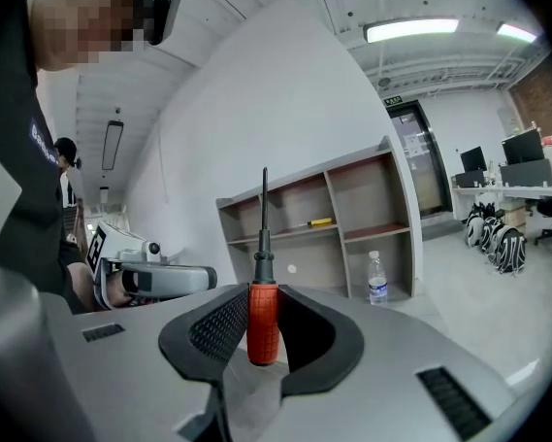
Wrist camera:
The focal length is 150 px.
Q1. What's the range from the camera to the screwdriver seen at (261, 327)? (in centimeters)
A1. 9.9 centimeters

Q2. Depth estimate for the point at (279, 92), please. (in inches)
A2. 24.6 inches

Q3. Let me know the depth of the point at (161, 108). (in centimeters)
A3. 118.8 centimeters

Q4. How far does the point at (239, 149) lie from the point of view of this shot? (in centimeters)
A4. 79.9 centimeters

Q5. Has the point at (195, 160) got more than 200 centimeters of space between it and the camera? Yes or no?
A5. no

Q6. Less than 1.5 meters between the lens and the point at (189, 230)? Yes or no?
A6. yes

